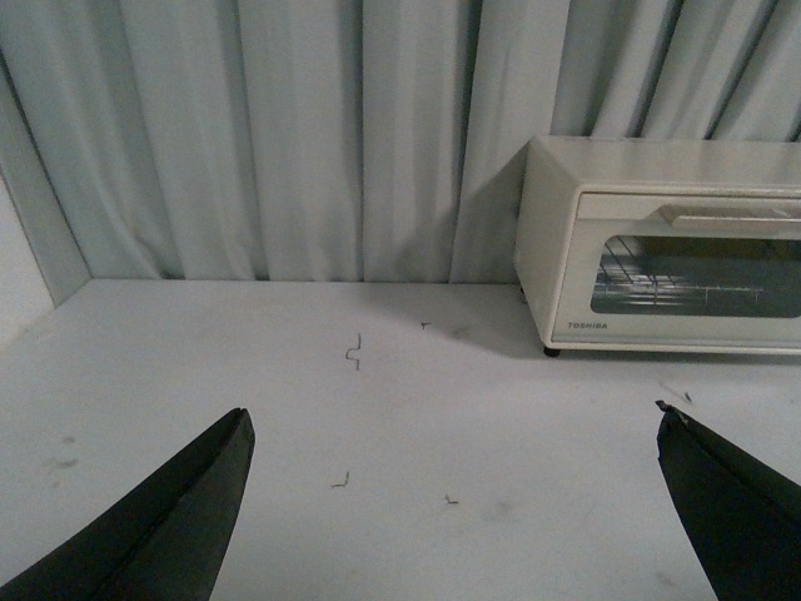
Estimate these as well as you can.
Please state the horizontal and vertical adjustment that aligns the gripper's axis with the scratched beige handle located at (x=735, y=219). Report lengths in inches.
right 10.9 in, down 3.0 in
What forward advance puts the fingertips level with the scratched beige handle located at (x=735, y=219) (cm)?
32.5 cm
